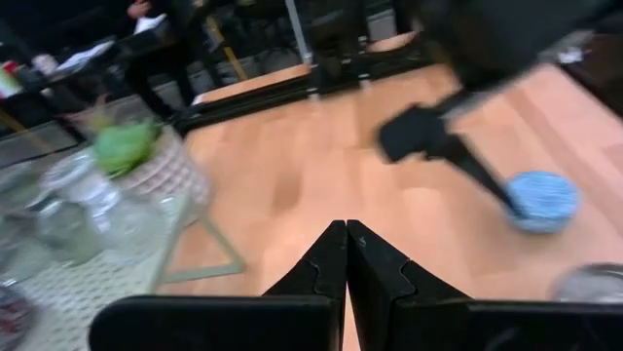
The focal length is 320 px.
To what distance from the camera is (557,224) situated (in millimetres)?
307

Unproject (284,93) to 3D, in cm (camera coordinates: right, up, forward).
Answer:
(-6.5, 18.9, 69.3)

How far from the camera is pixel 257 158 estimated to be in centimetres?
57.9

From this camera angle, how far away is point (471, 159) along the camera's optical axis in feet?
0.71

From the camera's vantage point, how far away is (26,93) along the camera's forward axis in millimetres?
2059

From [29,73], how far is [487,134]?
2.65 m

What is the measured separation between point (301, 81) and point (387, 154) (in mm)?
536

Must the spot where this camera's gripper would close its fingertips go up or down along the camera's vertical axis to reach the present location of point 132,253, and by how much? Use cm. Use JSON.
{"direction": "down", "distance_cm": 4.8}

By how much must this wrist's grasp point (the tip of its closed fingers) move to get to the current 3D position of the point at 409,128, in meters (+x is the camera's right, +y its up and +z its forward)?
(0.055, 0.054, 0.106)

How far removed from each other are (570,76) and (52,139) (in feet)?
11.04

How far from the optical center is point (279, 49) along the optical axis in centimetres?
302.7

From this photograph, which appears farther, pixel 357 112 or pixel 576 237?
pixel 357 112

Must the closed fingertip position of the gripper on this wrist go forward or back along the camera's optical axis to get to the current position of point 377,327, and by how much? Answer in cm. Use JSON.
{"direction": "back", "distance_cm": 4.0}

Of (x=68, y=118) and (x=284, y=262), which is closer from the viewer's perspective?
(x=284, y=262)

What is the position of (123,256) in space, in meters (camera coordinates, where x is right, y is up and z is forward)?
(-0.172, -0.070, 0.281)

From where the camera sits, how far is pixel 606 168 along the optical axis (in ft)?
1.17

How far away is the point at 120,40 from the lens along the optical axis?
1.93 m

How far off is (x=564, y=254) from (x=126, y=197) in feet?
1.37

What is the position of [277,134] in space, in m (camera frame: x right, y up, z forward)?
(-0.071, 0.088, 0.615)

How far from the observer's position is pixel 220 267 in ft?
1.39

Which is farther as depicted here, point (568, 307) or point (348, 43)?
point (348, 43)

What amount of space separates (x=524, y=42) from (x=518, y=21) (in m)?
0.01

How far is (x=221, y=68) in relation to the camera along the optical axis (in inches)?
103.56

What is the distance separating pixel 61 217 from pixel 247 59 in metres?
2.96

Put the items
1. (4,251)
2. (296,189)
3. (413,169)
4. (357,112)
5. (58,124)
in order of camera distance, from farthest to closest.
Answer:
(58,124) > (357,112) > (296,189) > (413,169) > (4,251)

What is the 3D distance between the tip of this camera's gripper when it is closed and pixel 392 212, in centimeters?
30.9

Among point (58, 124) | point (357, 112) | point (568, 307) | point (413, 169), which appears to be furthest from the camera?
point (58, 124)
